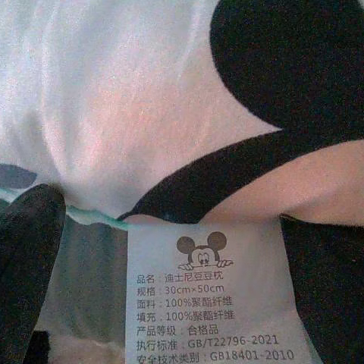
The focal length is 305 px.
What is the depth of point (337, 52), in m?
0.061
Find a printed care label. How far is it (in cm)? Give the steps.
Pixel: (206, 296)
Endpoints: (126, 290), (292, 290)
Apparent size = 292 − 126 = 166 px
Physical size ≈ 5.2 cm
Distance from the camera = focal length × physical size / apparent size = 305 × 5.2 / 166 = 9.6 cm
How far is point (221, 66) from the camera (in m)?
0.065
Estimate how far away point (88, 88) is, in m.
0.072
